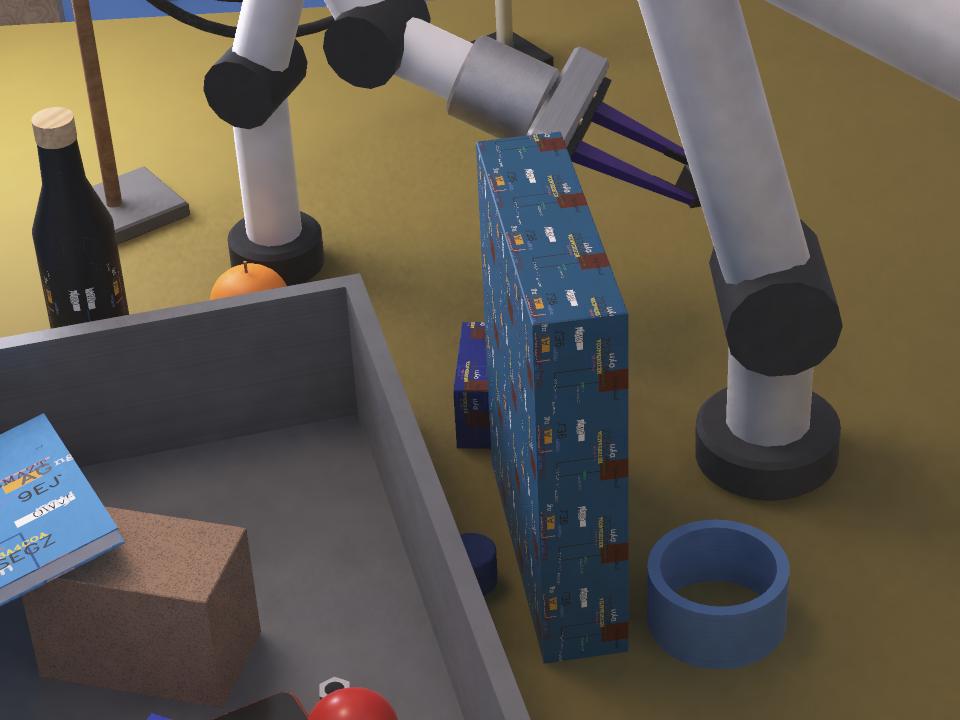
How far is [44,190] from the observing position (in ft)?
5.178

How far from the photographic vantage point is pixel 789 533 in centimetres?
151.1

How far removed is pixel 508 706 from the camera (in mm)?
1225

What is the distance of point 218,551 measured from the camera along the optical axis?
137.6cm

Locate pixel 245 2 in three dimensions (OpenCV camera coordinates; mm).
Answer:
(-176, -269, 1636)

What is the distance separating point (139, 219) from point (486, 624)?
0.689 meters

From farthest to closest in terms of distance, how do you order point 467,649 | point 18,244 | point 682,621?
1. point 18,244
2. point 682,621
3. point 467,649

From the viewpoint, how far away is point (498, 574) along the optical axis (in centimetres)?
149.0

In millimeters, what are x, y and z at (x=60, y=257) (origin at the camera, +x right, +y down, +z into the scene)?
(-307, -75, 1590)

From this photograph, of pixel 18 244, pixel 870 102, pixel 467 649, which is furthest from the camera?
pixel 870 102

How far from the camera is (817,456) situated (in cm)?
152.6

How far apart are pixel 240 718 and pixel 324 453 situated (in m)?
0.275

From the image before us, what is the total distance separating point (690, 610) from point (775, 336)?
0.659 ft

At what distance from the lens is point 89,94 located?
179.1 centimetres

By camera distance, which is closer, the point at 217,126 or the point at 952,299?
the point at 952,299

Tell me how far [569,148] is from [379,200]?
1.135 ft

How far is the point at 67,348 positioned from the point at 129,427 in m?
0.086

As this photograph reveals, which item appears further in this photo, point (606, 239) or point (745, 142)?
point (606, 239)

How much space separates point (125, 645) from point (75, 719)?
0.060 metres

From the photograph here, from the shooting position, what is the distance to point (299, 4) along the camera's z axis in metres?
1.632

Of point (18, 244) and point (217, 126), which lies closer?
point (18, 244)

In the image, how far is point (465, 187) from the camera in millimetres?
1886

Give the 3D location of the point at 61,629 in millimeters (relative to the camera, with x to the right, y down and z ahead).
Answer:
(-268, 172, 1390)
